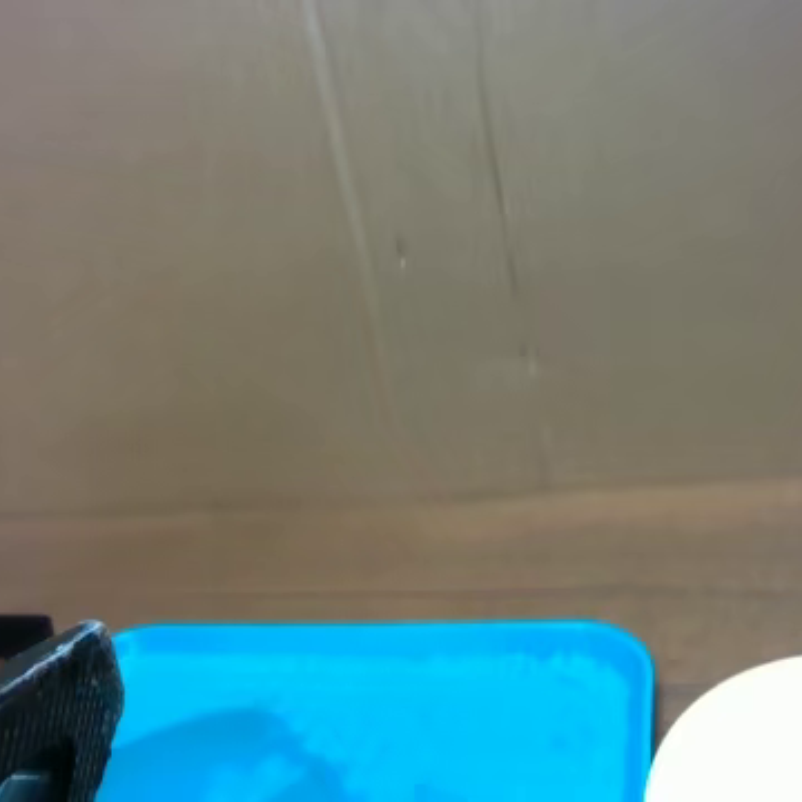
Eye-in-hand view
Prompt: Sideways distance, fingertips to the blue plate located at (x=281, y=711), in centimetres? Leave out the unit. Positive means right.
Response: -11.1

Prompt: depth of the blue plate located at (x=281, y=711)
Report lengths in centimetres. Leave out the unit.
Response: 43.9

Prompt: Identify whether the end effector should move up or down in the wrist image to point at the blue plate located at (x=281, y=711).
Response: down

